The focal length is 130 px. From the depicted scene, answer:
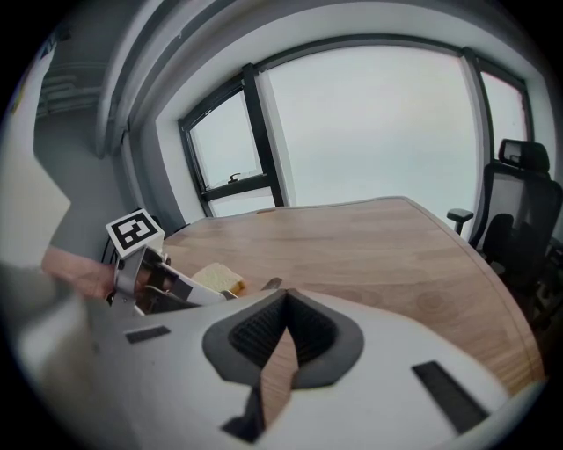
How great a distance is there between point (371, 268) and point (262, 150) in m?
0.931

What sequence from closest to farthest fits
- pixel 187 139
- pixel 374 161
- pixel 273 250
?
1. pixel 273 250
2. pixel 374 161
3. pixel 187 139

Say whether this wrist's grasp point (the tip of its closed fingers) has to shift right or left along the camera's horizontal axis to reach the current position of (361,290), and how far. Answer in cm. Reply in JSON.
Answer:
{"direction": "right", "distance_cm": 12.6}

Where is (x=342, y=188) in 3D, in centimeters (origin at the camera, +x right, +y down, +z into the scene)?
(41.1, -24.7, 88.1)

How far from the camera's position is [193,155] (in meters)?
1.115

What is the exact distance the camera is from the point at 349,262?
0.239 m

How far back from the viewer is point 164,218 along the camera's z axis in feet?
4.170

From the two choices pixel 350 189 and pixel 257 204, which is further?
pixel 257 204

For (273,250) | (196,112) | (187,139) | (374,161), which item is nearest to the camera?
(273,250)

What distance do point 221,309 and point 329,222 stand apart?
0.395 metres

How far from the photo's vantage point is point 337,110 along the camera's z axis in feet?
2.176

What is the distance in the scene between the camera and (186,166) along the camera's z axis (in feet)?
3.631

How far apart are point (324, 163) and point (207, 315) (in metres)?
0.969

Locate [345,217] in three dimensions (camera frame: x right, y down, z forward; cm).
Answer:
(20.4, -1.9, 42.3)

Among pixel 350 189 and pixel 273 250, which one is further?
pixel 350 189

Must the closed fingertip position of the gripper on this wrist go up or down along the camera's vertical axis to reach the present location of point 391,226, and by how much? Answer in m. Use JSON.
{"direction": "up", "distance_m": 0.045}

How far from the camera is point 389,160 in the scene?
68.4 cm

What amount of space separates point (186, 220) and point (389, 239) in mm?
1480

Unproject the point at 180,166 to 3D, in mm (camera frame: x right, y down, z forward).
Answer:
(-1022, -561, 1055)

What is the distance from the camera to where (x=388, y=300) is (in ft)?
0.480

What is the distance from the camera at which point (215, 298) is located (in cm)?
14.5

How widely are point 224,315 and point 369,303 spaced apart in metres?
0.189

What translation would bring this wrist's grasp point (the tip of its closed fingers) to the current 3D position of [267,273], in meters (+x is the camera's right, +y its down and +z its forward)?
(-0.028, 0.052, 0.158)

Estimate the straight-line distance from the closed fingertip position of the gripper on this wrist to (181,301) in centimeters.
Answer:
11.7

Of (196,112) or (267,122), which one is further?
(196,112)

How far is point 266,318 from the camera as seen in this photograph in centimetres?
7.6

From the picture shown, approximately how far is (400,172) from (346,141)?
0.425 metres
